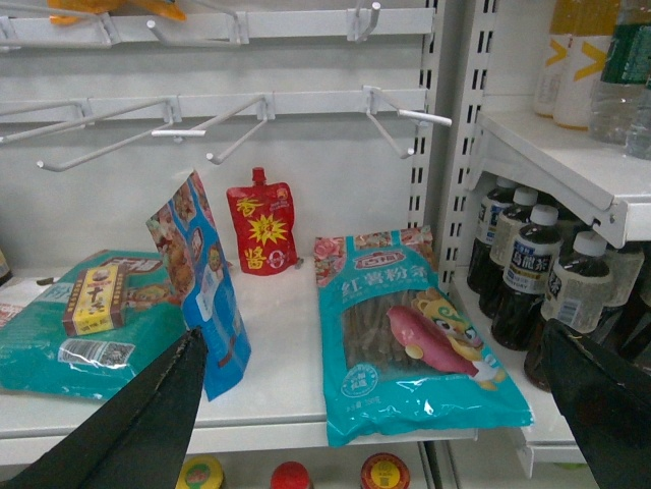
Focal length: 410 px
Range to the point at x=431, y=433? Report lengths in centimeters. 42.5
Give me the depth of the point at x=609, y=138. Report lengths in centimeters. 45.3
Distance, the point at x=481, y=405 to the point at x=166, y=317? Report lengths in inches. 14.9
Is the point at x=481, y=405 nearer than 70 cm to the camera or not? Yes.
